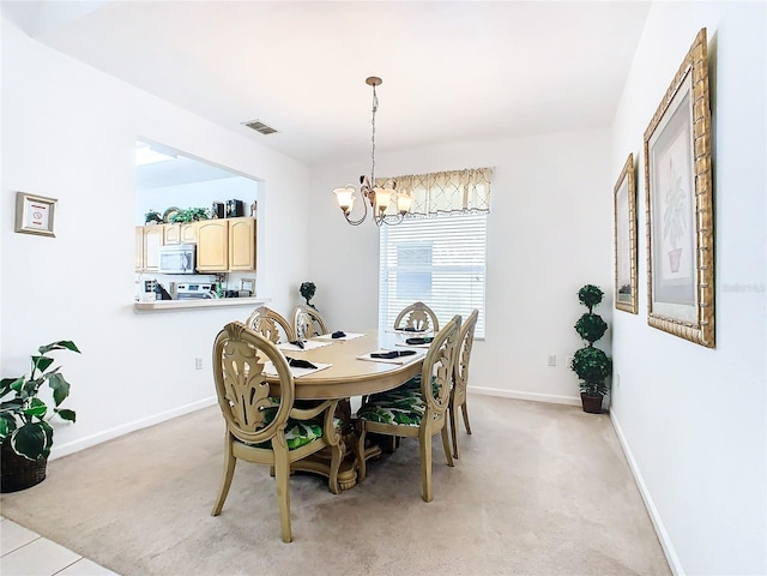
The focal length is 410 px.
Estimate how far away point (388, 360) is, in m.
2.39
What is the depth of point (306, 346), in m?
2.86
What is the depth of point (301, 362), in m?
2.18
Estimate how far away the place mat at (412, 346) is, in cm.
290.8
